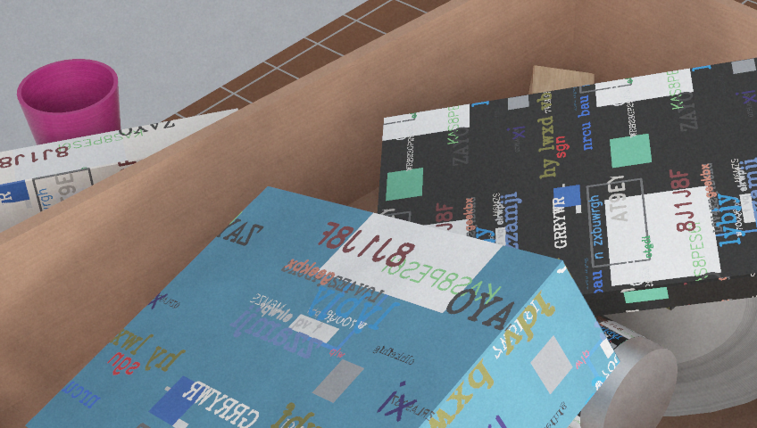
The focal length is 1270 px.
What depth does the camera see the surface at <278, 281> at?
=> About 0.589m
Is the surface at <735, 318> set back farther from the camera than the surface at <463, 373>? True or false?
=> True
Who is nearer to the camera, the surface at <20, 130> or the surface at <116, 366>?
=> The surface at <116, 366>
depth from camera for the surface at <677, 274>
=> About 0.666m
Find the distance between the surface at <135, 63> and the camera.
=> About 2.193m
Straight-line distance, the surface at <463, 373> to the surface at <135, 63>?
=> About 1.805m
